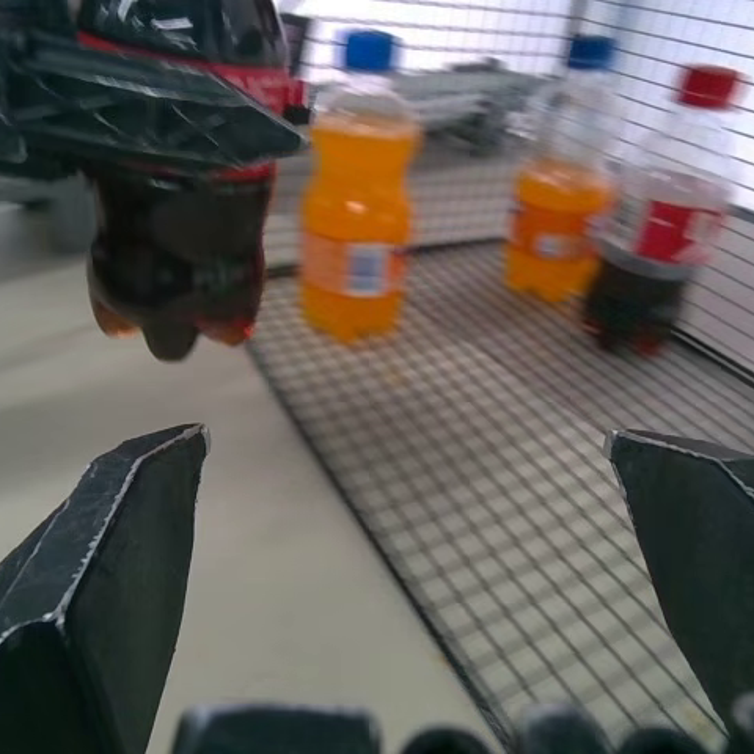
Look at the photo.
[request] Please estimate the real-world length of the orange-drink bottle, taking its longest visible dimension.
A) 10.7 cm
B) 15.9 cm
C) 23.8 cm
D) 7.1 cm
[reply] B
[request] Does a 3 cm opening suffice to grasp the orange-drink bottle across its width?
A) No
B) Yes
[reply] A
